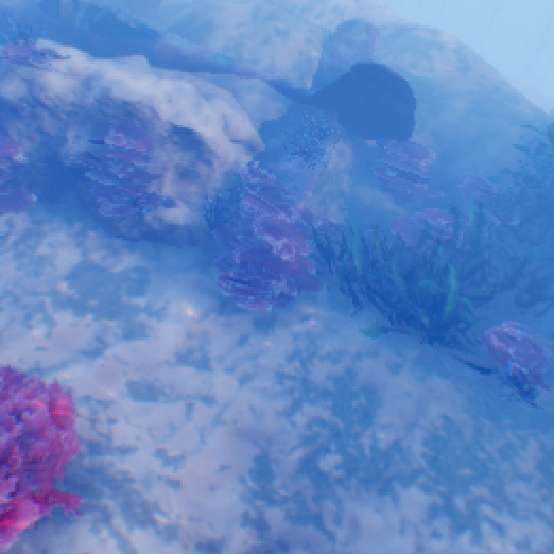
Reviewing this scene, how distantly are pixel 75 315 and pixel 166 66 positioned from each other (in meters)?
5.52

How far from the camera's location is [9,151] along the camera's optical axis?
9748 mm

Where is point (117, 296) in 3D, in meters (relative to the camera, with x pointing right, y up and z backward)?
(-2.12, -0.16, -9.57)

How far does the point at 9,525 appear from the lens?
530 cm

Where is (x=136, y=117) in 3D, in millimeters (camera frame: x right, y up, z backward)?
(-2102, 2463, -10173)

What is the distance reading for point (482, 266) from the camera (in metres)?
10.3

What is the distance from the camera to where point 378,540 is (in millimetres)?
6995

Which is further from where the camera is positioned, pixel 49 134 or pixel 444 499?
pixel 49 134

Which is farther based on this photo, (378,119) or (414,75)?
(414,75)

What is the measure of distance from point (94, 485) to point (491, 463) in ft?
13.6

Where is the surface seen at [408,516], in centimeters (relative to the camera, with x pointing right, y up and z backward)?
(134, -228, -723)

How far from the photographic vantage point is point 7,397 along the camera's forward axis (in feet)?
21.0

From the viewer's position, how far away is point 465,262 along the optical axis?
422 inches

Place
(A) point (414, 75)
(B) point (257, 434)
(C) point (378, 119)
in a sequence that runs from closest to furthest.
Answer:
(B) point (257, 434)
(C) point (378, 119)
(A) point (414, 75)

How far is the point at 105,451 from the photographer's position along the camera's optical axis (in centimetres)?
710

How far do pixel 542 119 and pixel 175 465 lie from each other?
10.5 m

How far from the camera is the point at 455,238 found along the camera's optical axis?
36.2 feet

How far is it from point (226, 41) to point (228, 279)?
17.7 ft

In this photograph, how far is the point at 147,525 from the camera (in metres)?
6.42

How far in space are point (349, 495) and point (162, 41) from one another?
872cm

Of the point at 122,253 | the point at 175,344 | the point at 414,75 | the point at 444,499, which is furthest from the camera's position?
the point at 414,75

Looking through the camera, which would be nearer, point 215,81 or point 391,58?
point 215,81

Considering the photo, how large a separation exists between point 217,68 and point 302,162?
2.55m
